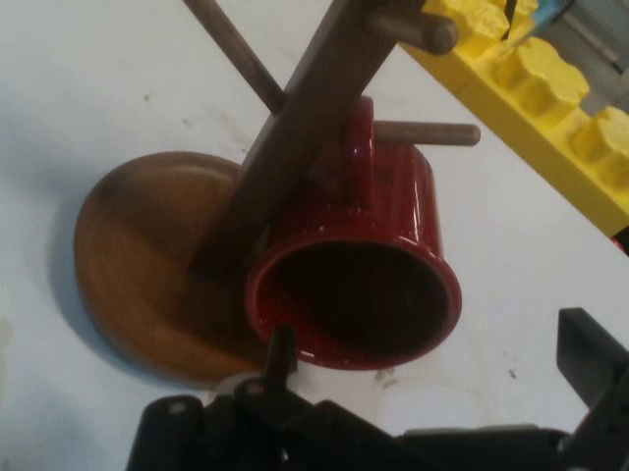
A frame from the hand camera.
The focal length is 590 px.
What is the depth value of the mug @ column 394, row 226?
Its depth is about 24.3 centimeters.

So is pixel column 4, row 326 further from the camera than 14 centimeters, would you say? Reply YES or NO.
YES

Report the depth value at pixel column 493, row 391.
It's about 39.5 centimeters away.

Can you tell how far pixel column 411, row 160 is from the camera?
I'd say 28.8 centimeters.

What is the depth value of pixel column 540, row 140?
Depth: 82.7 centimeters.

